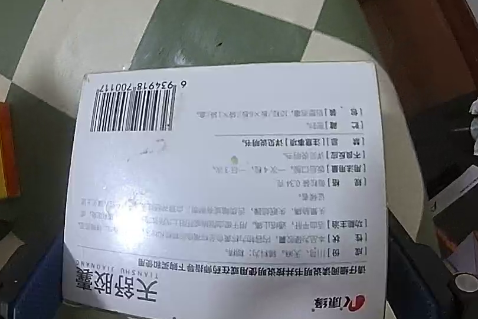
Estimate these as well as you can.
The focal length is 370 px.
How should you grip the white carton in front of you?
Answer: Gently by its sides, without crushing it.
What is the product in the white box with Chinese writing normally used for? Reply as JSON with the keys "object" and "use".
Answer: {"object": "box of capsules", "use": "taking as medicine"}
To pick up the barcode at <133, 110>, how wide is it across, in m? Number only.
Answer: 0.012
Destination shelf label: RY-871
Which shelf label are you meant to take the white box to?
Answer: You should take it to the shelf labelled RY-871.
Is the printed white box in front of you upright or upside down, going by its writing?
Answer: The box is upside down, as its writing is inverted.
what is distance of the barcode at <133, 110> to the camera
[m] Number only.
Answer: 0.097
